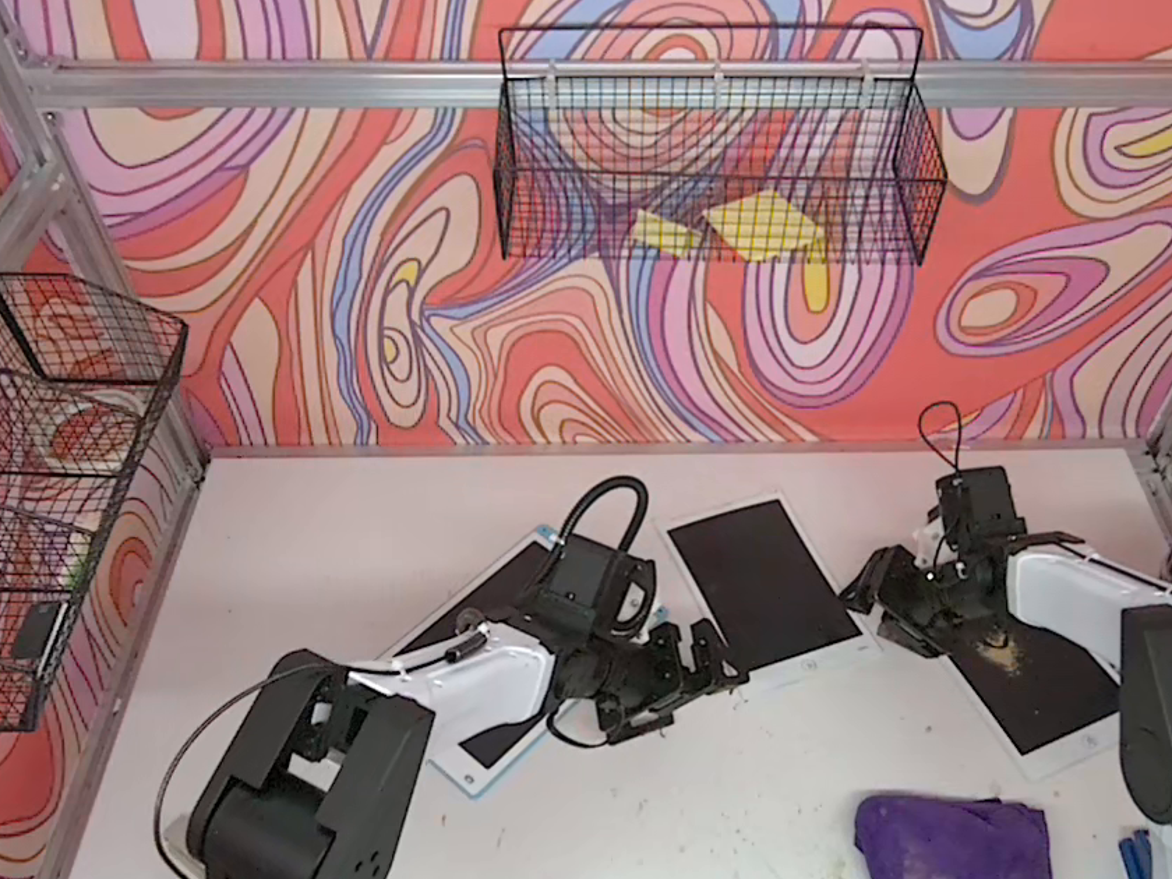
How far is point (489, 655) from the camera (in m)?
0.666
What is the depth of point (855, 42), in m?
0.918
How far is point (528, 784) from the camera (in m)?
0.970
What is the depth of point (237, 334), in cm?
113.6
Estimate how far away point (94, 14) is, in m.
0.879
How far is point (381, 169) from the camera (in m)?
1.000
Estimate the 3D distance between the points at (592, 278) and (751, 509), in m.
0.313
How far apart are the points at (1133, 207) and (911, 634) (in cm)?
49.6
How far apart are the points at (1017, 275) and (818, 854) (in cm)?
64.8
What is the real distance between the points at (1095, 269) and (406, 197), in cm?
72.7
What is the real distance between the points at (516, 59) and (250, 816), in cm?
70.6
